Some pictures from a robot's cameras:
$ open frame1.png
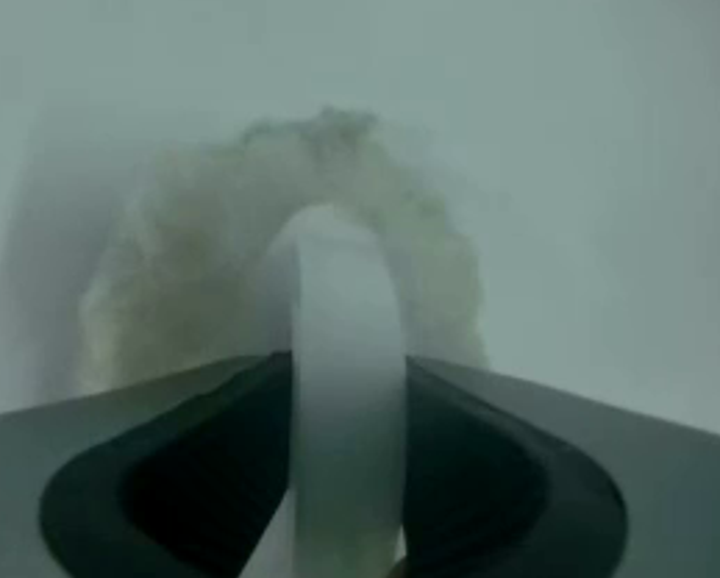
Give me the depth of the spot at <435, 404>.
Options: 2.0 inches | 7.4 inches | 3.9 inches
3.9 inches
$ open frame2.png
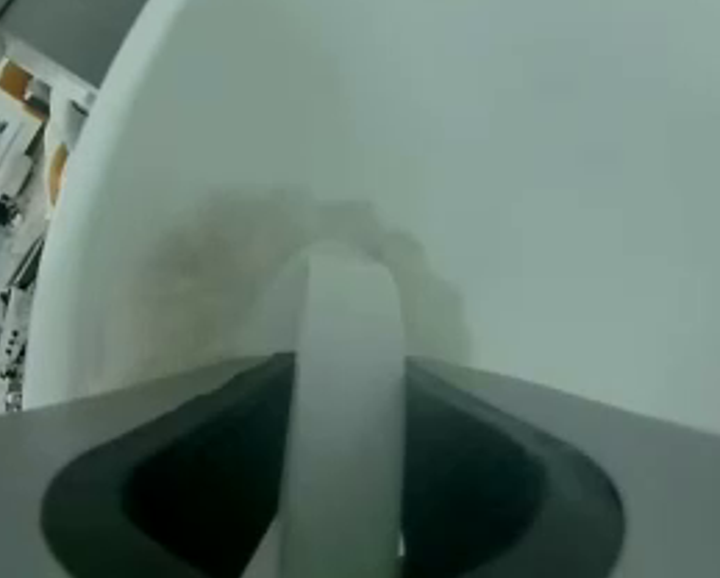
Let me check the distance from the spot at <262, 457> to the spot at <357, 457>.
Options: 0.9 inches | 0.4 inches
0.9 inches
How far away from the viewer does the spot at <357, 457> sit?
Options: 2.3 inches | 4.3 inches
4.3 inches
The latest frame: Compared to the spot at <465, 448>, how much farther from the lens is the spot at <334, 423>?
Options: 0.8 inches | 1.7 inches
0.8 inches
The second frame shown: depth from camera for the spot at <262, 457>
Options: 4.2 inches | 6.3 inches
4.2 inches
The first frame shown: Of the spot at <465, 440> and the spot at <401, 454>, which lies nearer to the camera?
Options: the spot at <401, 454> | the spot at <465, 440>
the spot at <465, 440>
